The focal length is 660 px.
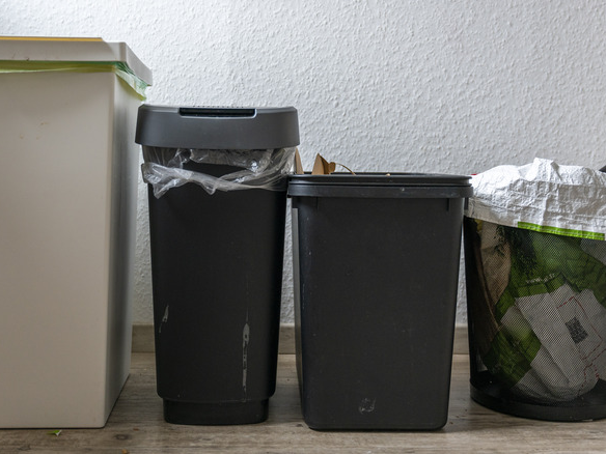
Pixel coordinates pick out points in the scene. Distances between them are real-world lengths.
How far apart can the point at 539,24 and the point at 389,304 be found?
3.92ft

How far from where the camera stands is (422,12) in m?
2.13

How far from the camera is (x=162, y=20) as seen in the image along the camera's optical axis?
6.86 ft

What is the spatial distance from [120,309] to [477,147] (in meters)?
1.24

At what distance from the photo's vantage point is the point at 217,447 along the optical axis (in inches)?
56.5

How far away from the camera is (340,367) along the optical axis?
1513 mm

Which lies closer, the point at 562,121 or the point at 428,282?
the point at 428,282

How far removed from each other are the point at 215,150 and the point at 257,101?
677mm

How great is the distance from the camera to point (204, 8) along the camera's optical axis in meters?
2.09

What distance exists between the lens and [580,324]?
159 centimetres

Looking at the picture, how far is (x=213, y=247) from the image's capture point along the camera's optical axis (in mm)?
1518

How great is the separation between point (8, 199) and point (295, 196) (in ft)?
2.07

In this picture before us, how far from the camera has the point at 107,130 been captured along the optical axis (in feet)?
4.72

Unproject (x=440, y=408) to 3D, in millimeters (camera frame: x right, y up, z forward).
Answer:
(318, -422, 1537)

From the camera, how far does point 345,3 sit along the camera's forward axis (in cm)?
211

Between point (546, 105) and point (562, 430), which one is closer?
point (562, 430)

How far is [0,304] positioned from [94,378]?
27 cm

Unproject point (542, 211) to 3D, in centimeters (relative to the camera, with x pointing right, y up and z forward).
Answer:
(57, 4, 157)

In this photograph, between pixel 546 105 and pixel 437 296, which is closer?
pixel 437 296

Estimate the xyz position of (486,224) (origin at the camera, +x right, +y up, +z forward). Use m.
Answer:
(0.46, 0.01, 1.66)

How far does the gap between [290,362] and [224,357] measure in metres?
0.63
